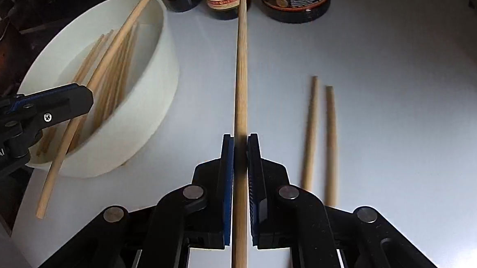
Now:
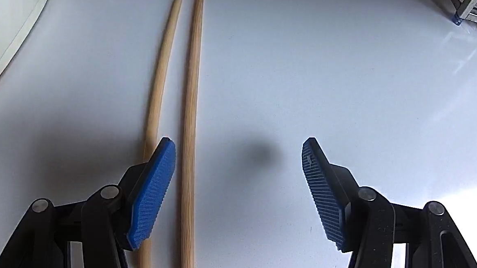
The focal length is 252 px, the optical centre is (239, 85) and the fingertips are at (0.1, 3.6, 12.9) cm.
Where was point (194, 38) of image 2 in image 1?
[331, 147]
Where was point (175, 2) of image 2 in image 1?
[312, 110]
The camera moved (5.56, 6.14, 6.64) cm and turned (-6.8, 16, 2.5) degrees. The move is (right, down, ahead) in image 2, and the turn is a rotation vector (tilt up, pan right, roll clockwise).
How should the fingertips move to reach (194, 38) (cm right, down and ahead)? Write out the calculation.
Match in image 1: (331, 147)
Lens distortion: too large to triangulate
Depth ≈ 17.4 cm
Right of the camera = (x - centre x) × depth / focal length = (194 - 239) × 17.4 / 252 = -3.1 cm
Down from the camera = (y - centre y) × depth / focal length = (38 - 85) × 17.4 / 252 = -3.2 cm
Offset = (right, down, depth) - fingertips = (-3.1, -3.2, 17.4) - (0.1, 3.6, 12.9) = (-3.2, -6.8, 4.5) cm
Between the fingers? no
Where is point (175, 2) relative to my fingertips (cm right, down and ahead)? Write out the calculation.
Match in image 1: (312, 110)
Lens distortion: too large to triangulate
Depth ≈ 19.4 cm
Right of the camera ≈ -5.2 cm
Down from the camera ≈ -6.8 cm
Offset = (right, down, depth) - fingertips = (-5.2, -6.8, 19.4) - (0.1, 3.6, 12.9) = (-5.3, -10.4, 6.5) cm
Between the fingers? no
